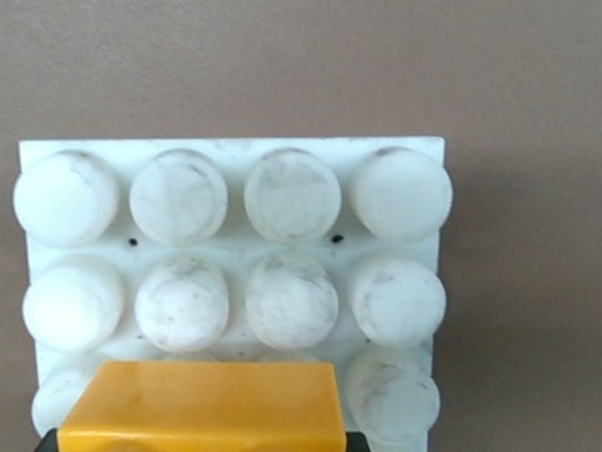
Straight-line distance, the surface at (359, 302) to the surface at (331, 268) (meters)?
0.015 m
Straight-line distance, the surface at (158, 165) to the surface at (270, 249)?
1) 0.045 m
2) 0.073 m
1
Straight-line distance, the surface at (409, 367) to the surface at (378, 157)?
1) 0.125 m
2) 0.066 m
2
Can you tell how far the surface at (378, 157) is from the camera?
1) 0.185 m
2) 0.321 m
1
